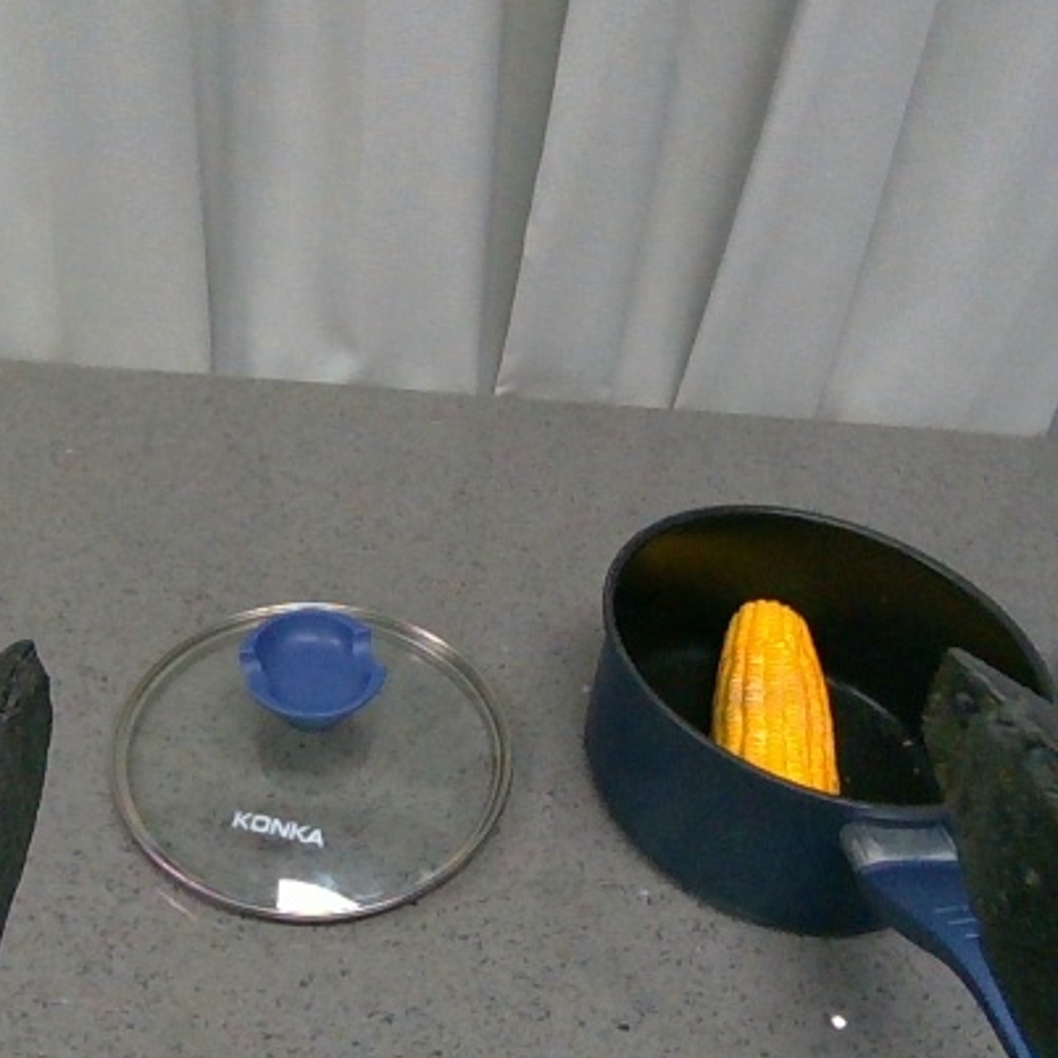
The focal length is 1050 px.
**In image coordinates where x increases rightward, what sign, positive or negative, does the horizontal displacement from the corn to the blue knob have?
A) negative
B) positive**
A)

**If the arm adds an item to the right end of the row formed by the blue knob and the corn, which one does it go next to, the blue knob or the corn?
A) the corn
B) the blue knob**
A)

**Hit the pot at pixel (780, 854) from its left side, as seen in the image: would it move toward the picture's middle?
A) no
B) yes**
A)

